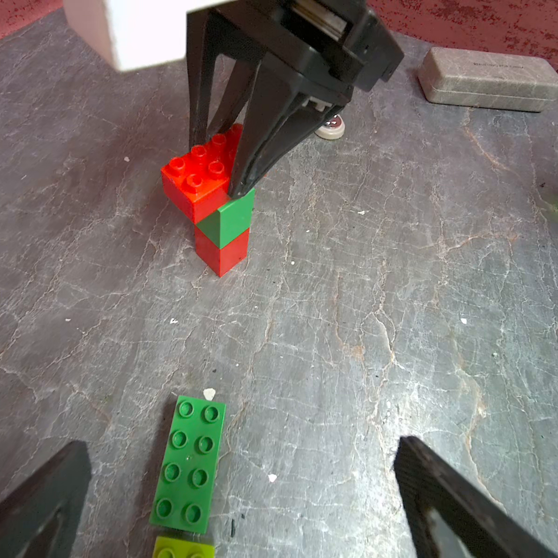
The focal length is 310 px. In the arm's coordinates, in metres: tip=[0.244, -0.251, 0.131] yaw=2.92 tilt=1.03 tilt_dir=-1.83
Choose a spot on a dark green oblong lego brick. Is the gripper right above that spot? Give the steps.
Dark green oblong lego brick: pixel (229, 222)
Where the gripper would land: (233, 471)
Offset right in the image ~ -0.006 m
Offset up in the image ~ 0.138 m
Image right, in the arm's axes = (cos(yaw), sin(yaw)) = (cos(2.92), sin(2.92)) = (-0.976, 0.220)
Image up, in the arm's axes = (-sin(yaw), cos(yaw)) = (-0.220, -0.976)
Move = offset right * image right + offset up * image up = -0.006 * (-0.976, 0.220) + 0.138 * (-0.220, -0.976) = (-0.025, -0.136) m
New position = tip + move = (0.244, -0.251) + (-0.025, -0.136) = (0.219, -0.387) m
Length of the move = sqrt((-0.025)**2 + (-0.136)**2) = 0.138 m
Lined up (within 0.02 m)? 0.138 >= 0.02, so no
